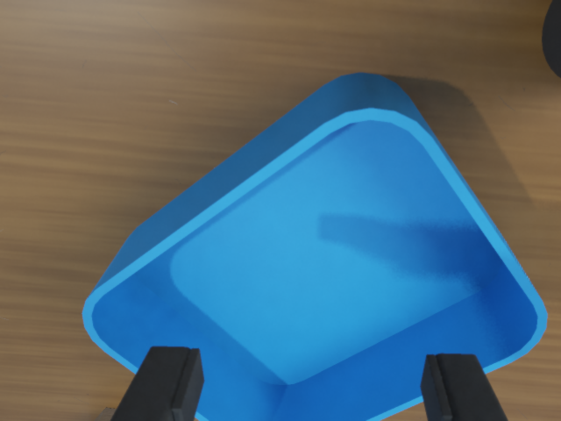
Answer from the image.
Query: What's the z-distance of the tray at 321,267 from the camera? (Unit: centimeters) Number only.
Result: 18.3
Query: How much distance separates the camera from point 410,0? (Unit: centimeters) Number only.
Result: 13.4
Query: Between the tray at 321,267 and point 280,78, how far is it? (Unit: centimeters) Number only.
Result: 7.6
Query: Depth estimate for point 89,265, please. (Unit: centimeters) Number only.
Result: 19.6
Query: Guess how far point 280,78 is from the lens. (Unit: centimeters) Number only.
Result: 15.0
